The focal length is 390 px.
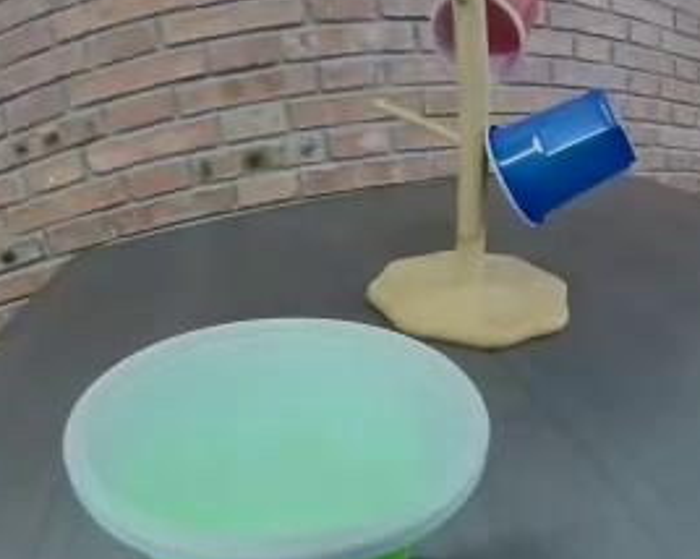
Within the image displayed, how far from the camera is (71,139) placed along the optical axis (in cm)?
59.8

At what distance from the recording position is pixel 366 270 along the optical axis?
402 mm

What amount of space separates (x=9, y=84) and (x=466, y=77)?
0.736m

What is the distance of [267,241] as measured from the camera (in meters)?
0.535

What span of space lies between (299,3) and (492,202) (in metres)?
0.462

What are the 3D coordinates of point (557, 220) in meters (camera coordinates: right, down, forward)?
(0.277, -0.085, 0.526)

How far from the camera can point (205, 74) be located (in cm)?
63.9

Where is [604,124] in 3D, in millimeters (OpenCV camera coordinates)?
(152, -97, 225)

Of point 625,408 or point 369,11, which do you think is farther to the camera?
point 369,11

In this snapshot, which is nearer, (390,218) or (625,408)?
(625,408)

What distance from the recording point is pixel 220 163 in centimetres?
69.6

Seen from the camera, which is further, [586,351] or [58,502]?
[586,351]

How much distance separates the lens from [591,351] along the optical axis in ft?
0.829

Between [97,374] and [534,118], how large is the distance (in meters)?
0.363

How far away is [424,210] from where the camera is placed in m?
0.606

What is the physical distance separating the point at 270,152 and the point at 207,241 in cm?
23.4

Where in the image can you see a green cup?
(272, 492)

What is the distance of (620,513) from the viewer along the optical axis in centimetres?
14.1
